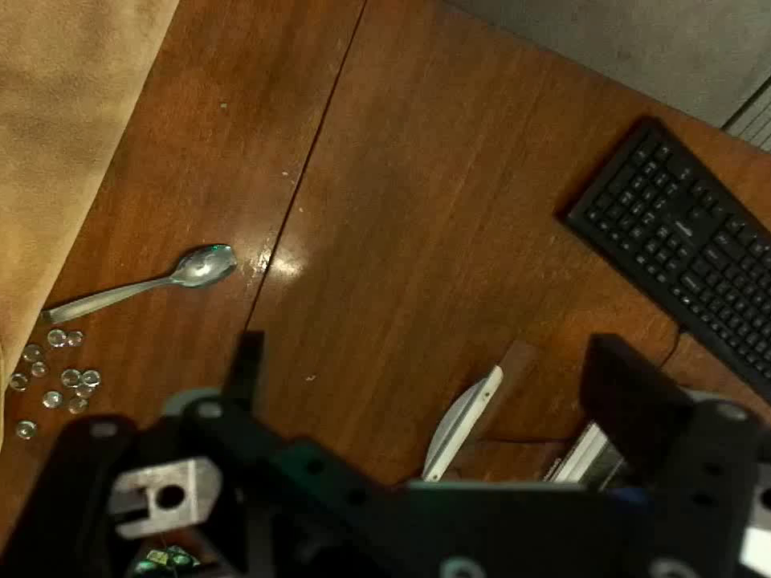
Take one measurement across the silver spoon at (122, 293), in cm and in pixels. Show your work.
Actual size ≈ 20.7 cm
Edges: (42, 320), (235, 256)
Size in pixels = √((235 − 42)² + (320 − 256)²) = 203 px
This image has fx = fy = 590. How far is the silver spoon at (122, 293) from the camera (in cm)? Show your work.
Depth = focal length × actual size ÷ size in pixels = 590 × 20.7 ÷ 203 = 60.2 cm
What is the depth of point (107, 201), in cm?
57.2
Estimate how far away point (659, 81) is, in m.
1.49
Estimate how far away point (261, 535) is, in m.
0.10
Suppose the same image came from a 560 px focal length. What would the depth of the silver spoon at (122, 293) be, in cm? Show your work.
Depth = focal length × actual size ÷ size in pixels = 560 × 20.7 ÷ 203 = 57.1 cm
